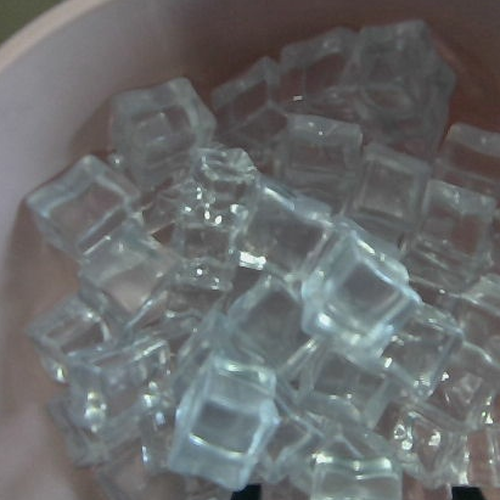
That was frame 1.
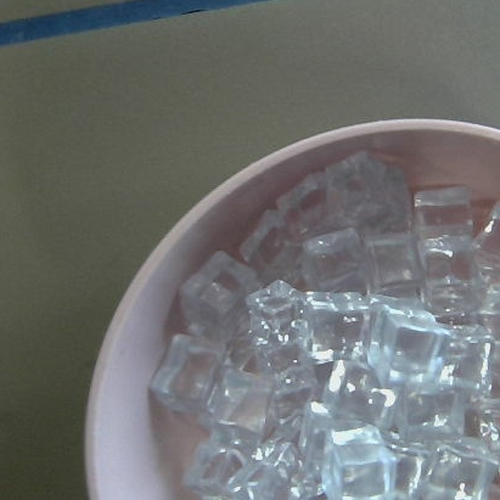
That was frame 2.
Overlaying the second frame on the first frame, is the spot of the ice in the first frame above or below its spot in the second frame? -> above
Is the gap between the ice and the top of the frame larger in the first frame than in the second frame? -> no
